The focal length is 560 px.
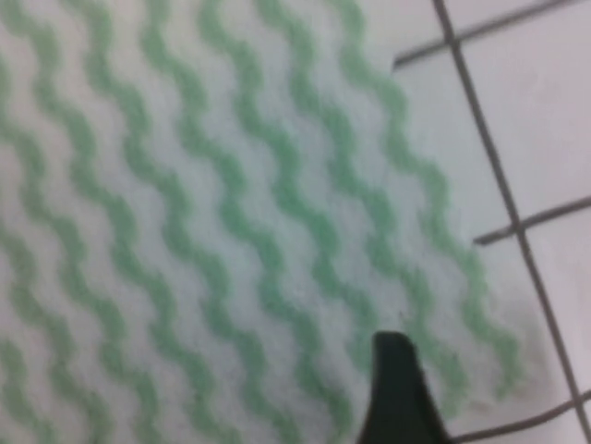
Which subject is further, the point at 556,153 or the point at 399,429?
the point at 556,153

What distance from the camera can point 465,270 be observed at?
0.518ft

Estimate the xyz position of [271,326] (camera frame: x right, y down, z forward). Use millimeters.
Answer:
(-6, 29, 166)

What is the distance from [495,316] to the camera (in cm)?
15.9

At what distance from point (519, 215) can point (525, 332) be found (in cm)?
3.3

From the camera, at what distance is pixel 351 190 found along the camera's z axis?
157 millimetres

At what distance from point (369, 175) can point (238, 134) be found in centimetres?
3.9

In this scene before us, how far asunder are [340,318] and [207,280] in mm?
41

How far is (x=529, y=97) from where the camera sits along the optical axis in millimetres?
151

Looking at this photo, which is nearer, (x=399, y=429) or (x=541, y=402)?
(x=399, y=429)

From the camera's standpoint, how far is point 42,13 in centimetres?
16.0

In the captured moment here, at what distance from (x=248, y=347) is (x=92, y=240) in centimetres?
5.7

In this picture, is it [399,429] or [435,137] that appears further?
[435,137]

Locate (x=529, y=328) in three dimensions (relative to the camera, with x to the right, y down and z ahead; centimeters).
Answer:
(6.7, 2.8, 15.9)

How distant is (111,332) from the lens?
17.1 centimetres

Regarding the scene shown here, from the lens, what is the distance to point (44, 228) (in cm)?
16.8

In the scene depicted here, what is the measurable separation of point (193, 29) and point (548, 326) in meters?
0.130

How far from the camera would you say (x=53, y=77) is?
16.2 cm

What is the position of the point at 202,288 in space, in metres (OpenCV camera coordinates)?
(-0.027, 0.018, 0.166)

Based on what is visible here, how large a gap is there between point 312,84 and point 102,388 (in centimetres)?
11.2

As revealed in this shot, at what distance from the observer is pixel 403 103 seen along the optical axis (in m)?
0.153
